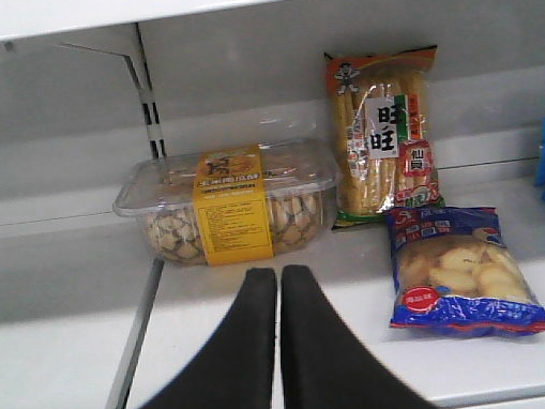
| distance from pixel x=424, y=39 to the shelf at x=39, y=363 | 53.5 cm |
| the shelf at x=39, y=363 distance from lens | 49.0 cm |
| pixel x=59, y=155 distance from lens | 68.5 cm |
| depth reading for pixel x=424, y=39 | 62.1 cm |
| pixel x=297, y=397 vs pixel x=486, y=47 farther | pixel x=486, y=47 |
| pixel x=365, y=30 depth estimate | 61.5 cm |
